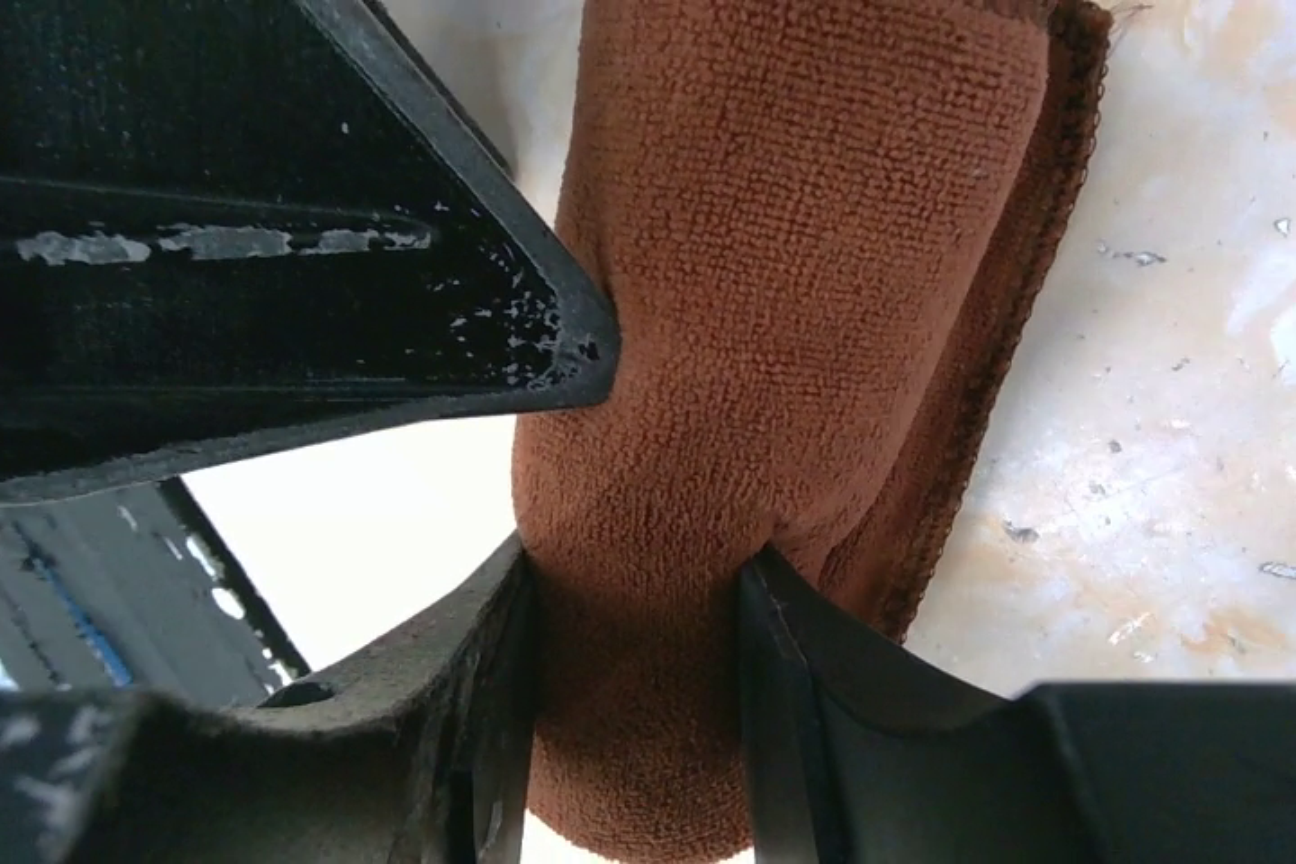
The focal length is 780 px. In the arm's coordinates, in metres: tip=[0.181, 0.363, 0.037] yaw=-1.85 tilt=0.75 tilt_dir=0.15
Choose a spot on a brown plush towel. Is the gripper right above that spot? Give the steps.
Brown plush towel: pixel (832, 144)
Where the gripper would land: (645, 544)
Offset right in the picture ~ 0.036 m
Offset up in the picture ~ 0.066 m
Picture right, in the arm's axes = (cos(yaw), sin(yaw)) = (cos(-1.85), sin(-1.85)) = (-0.276, -0.961)
Picture up, in the arm's axes = (-sin(yaw), cos(yaw)) = (0.961, -0.276)
Move = offset right * picture right + offset up * picture up = 0.036 * (-0.276, -0.961) + 0.066 * (0.961, -0.276) = (0.053, -0.053) m
Target = tip + move = (0.181, 0.363) + (0.053, -0.053) = (0.234, 0.310) m
Length of the move = sqrt(0.053**2 + (-0.053)**2) = 0.075 m
Lined up (within 0.02 m)? 0.075 >= 0.02, so no
